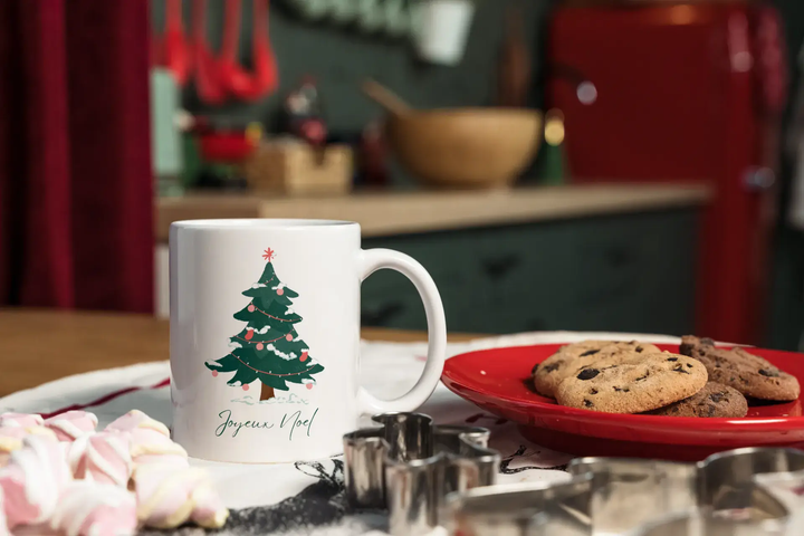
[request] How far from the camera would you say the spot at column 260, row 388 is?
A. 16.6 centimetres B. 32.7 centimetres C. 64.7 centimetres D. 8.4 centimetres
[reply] C. 64.7 centimetres
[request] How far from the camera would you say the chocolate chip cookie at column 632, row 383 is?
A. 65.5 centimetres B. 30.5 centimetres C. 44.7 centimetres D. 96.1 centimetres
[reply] A. 65.5 centimetres
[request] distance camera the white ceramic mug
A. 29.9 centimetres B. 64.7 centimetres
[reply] B. 64.7 centimetres
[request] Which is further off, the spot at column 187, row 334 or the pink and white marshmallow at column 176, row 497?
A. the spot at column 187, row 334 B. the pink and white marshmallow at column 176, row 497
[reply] A. the spot at column 187, row 334
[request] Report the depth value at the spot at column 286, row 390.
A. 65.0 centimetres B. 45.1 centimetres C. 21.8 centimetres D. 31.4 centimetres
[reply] A. 65.0 centimetres
